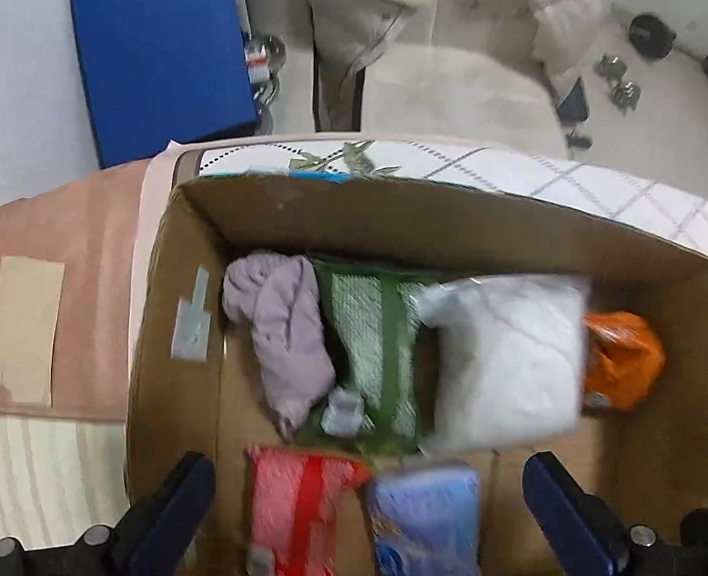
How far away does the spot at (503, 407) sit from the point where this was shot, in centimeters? Around 19.4 cm
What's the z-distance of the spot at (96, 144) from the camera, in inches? Around 24.8 in
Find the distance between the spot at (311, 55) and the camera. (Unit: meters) Around 0.763 m
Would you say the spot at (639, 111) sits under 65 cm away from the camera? No
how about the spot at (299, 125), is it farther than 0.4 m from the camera Yes
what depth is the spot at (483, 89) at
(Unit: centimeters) Around 72.3 cm
